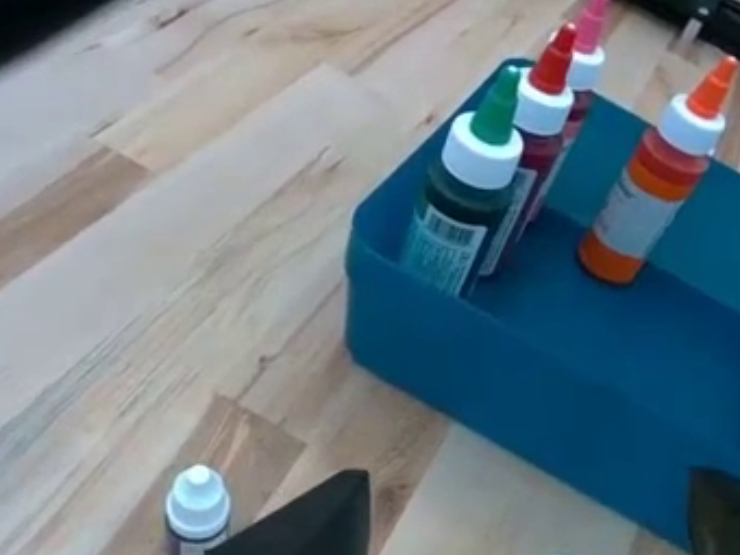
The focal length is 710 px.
Is the white cap at pixel (x=196, y=501) less than 0.06 meters from where the fingers end?

No

Find the offset of the orange bottle at pixel (x=667, y=166) from the fingertip point, expressed in the gripper frame. Measure in meters.

Roughly 0.079 meters right, 0.038 meters up and 0.241 meters forward.

Please report the left/right offset of the dark food coloring bottle at pixel (x=458, y=214) from the gripper. Measure in meters.

0.016 meters left, more or less.

The dark food coloring bottle at pixel (x=458, y=214) — how far ahead of the fingertips along the approach axis? Measure in meters.

0.172 meters.

How far above or below the gripper's pointing line is the dark food coloring bottle at pixel (x=458, y=214) in the wrist camera image? Measure in meters.

You need 0.024 meters up.

